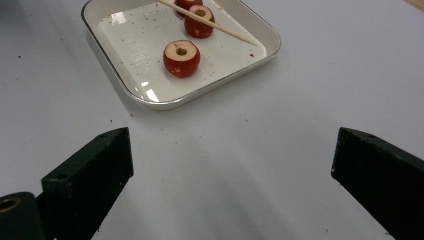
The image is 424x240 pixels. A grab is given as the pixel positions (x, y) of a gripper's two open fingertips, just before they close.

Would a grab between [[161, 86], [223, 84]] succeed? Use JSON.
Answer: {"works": false, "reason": "slips"}

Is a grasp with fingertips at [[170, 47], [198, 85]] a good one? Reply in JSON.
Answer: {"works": true}

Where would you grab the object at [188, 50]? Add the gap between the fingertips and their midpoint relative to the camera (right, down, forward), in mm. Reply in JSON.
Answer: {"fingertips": [[151, 66], [211, 66]], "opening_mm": 51, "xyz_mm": [-25, -47, 190]}

